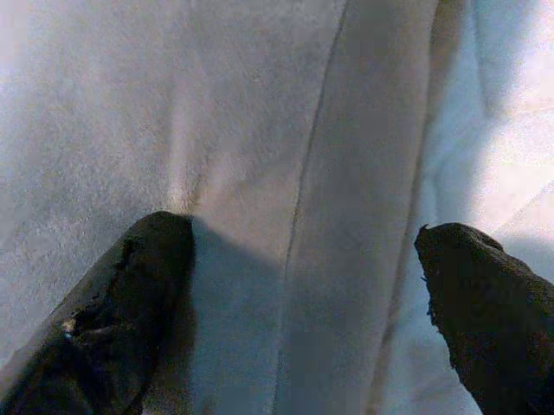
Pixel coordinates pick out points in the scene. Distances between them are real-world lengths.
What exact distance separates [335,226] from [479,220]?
86mm

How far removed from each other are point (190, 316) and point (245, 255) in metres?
0.021

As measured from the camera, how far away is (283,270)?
0.099 metres

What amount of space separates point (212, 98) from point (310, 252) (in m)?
0.052

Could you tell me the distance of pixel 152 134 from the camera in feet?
0.327

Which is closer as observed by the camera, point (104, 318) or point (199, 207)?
point (104, 318)

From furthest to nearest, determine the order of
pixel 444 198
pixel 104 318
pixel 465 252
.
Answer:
1. pixel 444 198
2. pixel 465 252
3. pixel 104 318

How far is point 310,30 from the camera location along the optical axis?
9.0 cm

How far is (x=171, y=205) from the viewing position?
0.312ft

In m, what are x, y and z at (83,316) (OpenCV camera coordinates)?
(-0.035, 0.020, 0.063)

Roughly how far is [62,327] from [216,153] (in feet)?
0.181

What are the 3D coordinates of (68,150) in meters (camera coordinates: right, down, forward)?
(-0.059, -0.016, 0.099)

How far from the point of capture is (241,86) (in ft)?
0.308

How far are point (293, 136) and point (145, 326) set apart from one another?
59 millimetres

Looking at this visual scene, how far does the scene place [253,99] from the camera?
0.308ft

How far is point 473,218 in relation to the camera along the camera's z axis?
0.152 meters

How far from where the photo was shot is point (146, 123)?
3.99 inches

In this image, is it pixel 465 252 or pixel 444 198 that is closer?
pixel 465 252

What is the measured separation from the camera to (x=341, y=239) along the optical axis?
0.349 ft

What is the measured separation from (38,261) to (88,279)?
0.029 m

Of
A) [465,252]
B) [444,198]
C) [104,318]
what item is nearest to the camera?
[104,318]

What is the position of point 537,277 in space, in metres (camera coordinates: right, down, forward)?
(0.055, 0.016, 0.074)

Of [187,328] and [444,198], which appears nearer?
[187,328]
